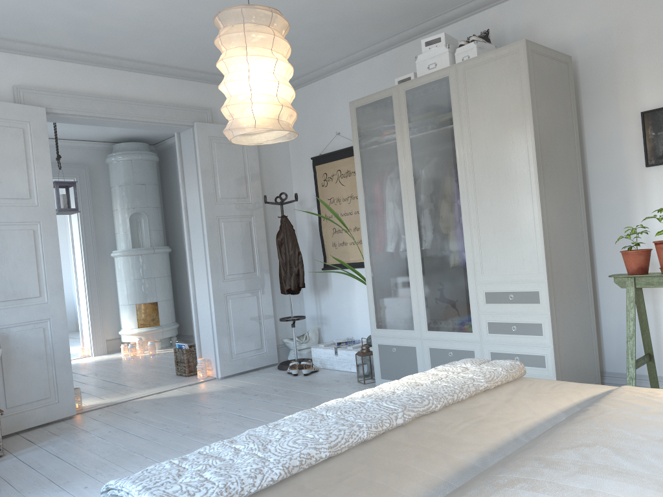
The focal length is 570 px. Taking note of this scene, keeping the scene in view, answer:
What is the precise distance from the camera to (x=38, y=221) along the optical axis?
4.22 m

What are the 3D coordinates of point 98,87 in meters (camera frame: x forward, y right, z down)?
(4.67, -1.90, -1.40)

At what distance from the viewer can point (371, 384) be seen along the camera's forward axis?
14.8 ft

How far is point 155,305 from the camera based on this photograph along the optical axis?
24.5ft

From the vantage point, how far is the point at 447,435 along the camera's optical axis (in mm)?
1488

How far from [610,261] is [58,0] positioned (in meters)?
3.93

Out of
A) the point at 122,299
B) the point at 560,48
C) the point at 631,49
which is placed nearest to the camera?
the point at 631,49

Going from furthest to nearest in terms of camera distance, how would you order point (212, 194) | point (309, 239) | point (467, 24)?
point (309, 239) → point (212, 194) → point (467, 24)

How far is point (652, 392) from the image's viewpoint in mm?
1631

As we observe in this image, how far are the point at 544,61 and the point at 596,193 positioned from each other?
3.14 feet

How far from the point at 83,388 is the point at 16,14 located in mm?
3281

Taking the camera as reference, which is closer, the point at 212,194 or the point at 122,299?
the point at 212,194

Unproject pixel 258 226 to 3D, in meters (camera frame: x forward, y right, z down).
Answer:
(5.59, -0.72, -0.32)

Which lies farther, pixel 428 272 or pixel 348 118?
pixel 428 272

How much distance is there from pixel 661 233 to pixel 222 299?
357 centimetres

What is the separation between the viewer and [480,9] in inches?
169

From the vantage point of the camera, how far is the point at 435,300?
6.20 m

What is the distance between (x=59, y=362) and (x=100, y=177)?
4043 mm

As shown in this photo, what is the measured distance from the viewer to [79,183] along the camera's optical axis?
7.45m

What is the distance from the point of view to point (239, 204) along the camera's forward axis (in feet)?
17.9

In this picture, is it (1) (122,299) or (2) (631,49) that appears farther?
(1) (122,299)

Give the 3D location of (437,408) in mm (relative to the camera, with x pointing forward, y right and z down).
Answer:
(1692, 312, 439)

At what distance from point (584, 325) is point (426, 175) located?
3.39 m
